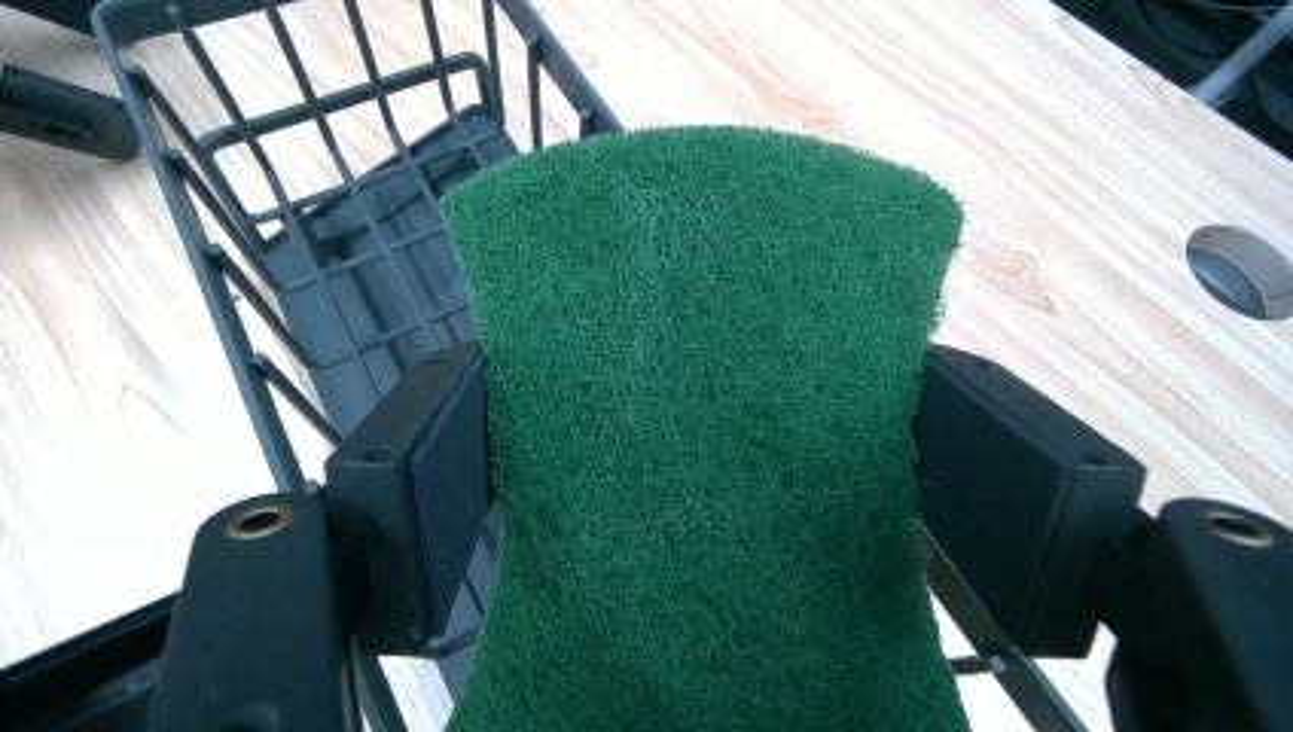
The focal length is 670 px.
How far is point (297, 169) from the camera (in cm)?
25.9
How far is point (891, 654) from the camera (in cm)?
8.3
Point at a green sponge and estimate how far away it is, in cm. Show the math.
Pixel: (705, 263)
Edges: (492, 432), (906, 427)
Apparent span = √((906 - 492)² + (432 - 427)²) = 414 px
Actual span ≈ 5.6 cm
Distance = focal length × actual span / apparent span = 670 × 5.6 / 414 = 9.1 cm
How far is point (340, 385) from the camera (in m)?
0.204
